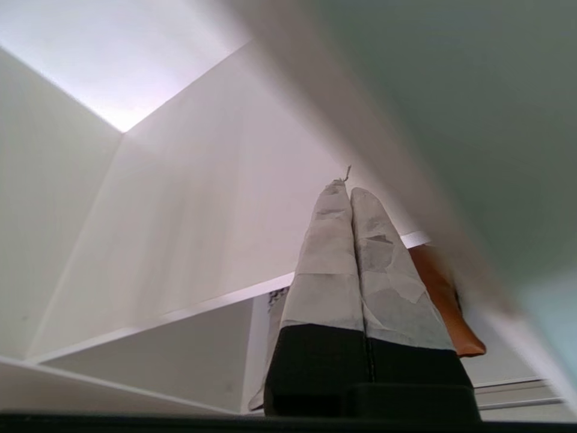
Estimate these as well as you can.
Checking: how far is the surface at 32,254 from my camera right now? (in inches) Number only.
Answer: 24.4
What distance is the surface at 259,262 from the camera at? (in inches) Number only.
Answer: 13.7
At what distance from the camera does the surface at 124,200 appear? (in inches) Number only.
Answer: 24.9
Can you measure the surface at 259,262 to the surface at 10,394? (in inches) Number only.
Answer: 18.6
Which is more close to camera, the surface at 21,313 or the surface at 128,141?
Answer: surface at 21,313
